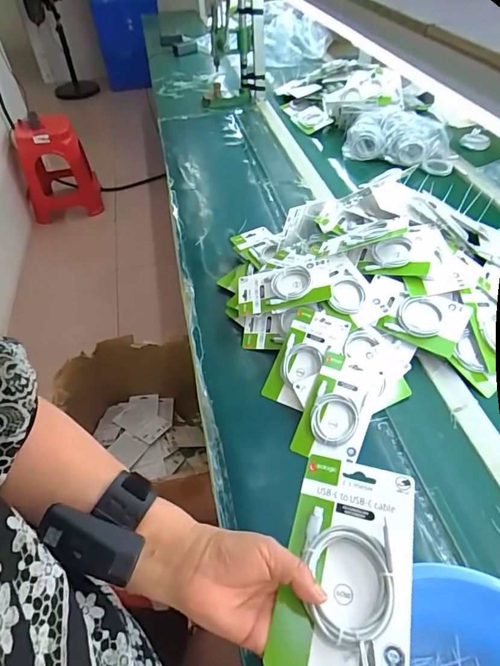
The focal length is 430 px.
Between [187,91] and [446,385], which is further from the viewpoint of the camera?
[187,91]

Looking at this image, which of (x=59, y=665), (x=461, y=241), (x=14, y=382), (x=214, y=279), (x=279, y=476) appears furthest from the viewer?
(x=214, y=279)

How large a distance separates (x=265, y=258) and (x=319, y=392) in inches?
15.46

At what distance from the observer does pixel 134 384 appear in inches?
58.78

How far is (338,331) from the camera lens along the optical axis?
2.589 feet

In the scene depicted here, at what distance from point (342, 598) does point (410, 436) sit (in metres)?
0.403

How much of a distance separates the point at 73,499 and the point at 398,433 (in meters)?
0.535

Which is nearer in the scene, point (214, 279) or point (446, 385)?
point (446, 385)

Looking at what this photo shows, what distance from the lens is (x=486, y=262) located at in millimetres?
882

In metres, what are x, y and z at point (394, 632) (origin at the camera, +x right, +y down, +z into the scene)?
(0.108, 0.224, 0.322)

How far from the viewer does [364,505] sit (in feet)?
1.301

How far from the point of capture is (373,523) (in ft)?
1.260

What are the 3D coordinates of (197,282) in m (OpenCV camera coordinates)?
(-0.120, -0.117, 0.990)

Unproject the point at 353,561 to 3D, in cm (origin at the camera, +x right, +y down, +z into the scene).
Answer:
(8.7, 19.2, 36.2)

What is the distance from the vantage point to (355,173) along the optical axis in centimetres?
150.7

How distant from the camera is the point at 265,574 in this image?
32.6 cm

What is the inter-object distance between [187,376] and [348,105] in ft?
3.861

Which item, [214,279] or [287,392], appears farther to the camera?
[214,279]

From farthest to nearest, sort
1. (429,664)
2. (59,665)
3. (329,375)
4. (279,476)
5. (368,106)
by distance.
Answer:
(368,106) → (329,375) → (279,476) → (429,664) → (59,665)

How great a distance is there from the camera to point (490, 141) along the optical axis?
4.766 ft

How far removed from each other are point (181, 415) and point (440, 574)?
1.177 metres

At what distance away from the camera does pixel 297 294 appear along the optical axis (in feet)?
2.745

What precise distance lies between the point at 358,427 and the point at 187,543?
41.0 cm
